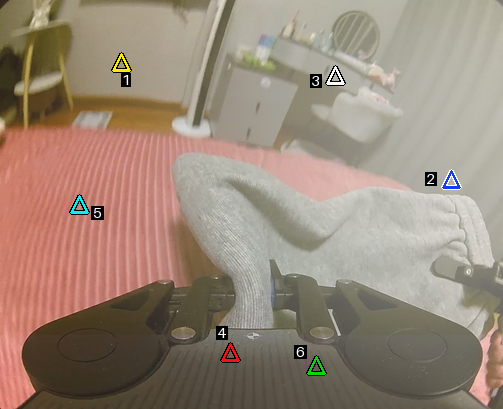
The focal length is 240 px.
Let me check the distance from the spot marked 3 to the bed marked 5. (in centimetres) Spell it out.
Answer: one hundred fifty-one centimetres
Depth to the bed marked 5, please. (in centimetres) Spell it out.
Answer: twenty-six centimetres
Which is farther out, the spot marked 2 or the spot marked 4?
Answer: the spot marked 2
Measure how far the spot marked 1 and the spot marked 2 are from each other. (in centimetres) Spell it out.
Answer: two hundred twenty-four centimetres
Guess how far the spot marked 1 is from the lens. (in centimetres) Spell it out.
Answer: one hundred twenty-two centimetres
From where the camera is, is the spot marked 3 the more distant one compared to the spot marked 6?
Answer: yes
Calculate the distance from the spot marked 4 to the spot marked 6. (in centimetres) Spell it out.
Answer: two centimetres
